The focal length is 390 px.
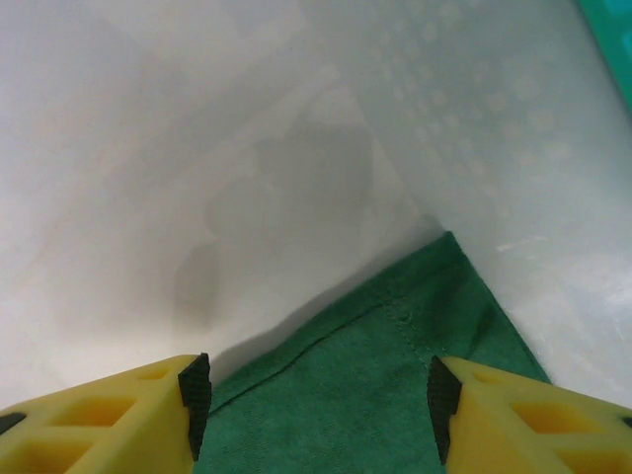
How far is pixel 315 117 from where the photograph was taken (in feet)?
0.313

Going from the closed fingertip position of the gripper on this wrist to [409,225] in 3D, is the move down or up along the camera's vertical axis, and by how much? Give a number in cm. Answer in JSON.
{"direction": "up", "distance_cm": 3.7}

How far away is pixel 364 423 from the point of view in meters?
0.109

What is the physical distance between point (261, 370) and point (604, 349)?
0.312 ft

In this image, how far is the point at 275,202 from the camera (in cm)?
9.9

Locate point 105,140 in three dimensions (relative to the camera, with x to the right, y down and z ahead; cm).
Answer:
(-5.2, -2.4, 9.6)

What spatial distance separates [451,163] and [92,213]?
0.093 m

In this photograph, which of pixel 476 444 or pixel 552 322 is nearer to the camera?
pixel 476 444

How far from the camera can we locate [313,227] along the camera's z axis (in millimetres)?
100

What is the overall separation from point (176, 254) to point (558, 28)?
0.360 feet

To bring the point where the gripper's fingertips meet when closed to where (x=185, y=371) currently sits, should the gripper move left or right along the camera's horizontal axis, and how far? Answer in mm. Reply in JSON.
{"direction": "left", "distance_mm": 28}

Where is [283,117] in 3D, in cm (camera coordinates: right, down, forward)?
(-0.7, -3.0, 9.5)

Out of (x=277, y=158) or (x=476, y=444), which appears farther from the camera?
(x=277, y=158)

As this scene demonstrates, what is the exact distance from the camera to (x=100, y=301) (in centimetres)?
10.3

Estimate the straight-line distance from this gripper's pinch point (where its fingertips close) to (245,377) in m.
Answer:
0.025

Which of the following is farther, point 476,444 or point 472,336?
point 472,336

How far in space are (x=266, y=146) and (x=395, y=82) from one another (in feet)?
0.116

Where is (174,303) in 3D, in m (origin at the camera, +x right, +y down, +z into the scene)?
(-0.037, 0.018, 0.104)

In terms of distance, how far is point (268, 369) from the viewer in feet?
0.349

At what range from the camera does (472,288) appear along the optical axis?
0.102 meters

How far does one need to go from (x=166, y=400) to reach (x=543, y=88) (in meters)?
0.109

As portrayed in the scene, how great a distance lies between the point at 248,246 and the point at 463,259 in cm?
5.6

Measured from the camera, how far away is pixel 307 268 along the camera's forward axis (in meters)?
0.102

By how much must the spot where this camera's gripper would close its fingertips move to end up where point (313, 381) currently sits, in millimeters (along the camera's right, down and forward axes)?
(-2, 6, 13)

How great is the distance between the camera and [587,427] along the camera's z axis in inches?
2.45
